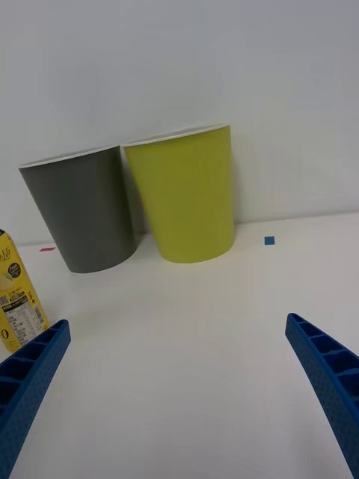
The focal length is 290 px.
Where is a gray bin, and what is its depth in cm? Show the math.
Pixel: (84, 209)
Opposite edges: (68, 154), (106, 269)
Size in the image = √((106 − 68)² + (269 − 154)²) = 121 px
Actual size ≈ 23.8 cm
Distance = focal length × actual size ÷ size in the image = 290 × 23.8 ÷ 121 = 57.0 cm
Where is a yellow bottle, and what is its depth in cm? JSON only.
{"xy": [16, 299], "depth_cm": 37.5}
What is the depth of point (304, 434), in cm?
24.4
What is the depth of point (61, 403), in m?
0.318
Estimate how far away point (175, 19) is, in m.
0.538
